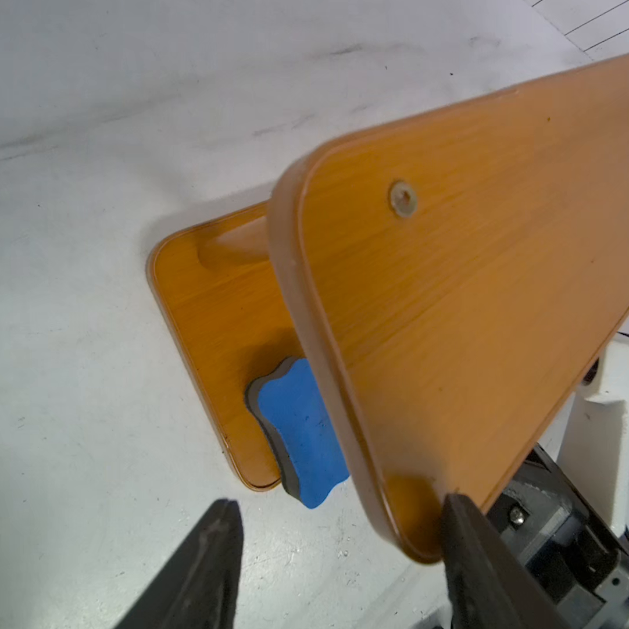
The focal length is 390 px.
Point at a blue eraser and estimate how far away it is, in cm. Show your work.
Pixel: (282, 396)
Edge pixels: (272, 372), (327, 495)
Size in the image = √((327 − 272)² + (495 − 372)²) = 135 px
True size ≈ 7.0 cm
Distance from the camera = focal length × true size / size in the image = 390 × 7.0 / 135 = 20.2 cm
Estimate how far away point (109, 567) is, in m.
0.177
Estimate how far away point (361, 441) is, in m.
0.082
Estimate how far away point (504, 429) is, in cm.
11.1
